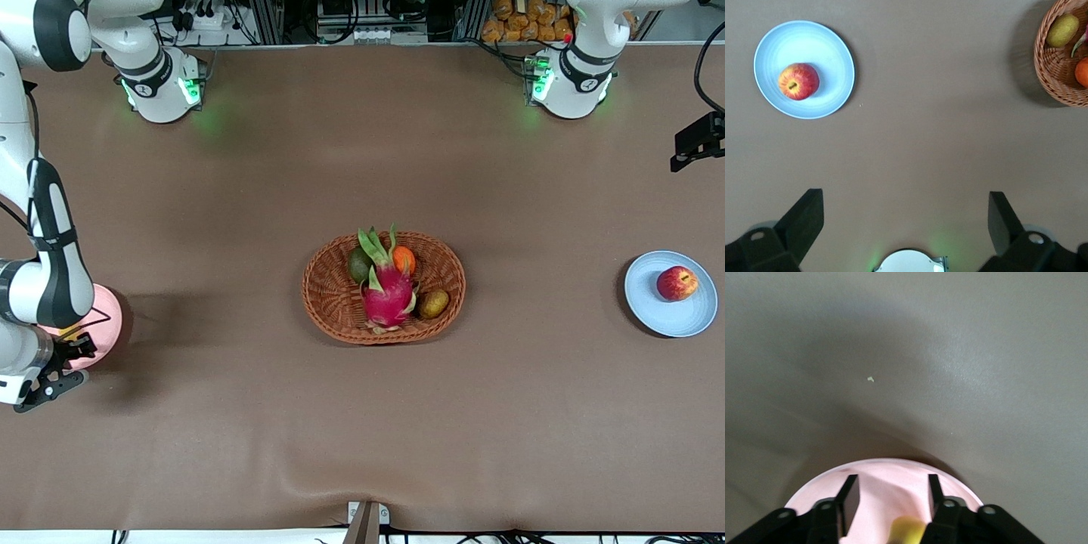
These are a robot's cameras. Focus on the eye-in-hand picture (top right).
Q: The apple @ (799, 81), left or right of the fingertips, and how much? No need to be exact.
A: 0.23 meters left
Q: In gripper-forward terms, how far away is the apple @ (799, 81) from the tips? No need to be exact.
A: 0.37 meters
